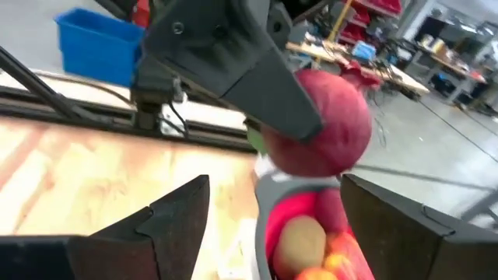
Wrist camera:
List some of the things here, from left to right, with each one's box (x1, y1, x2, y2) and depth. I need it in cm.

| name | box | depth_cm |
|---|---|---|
| wooden workbench | [0, 79, 258, 279] | 41.3 |
| gray basket | [255, 173, 339, 280] | 24.7 |
| brown potato | [272, 215, 326, 280] | 23.2 |
| red storage bin | [340, 23, 366, 41] | 475.4 |
| blue plastic bin | [351, 40, 376, 60] | 248.2 |
| red storage bin | [352, 4, 370, 25] | 475.8 |
| wooden workbench | [431, 54, 486, 83] | 507.2 |

